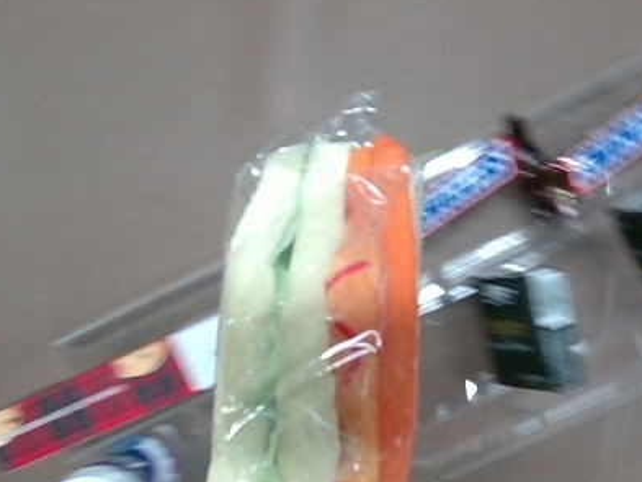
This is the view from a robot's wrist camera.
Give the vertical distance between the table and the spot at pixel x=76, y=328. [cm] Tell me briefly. The spot at pixel x=76, y=328 is 0.0 centimeters above the table.
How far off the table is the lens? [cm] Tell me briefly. The camera is 50.2 centimeters above the table.
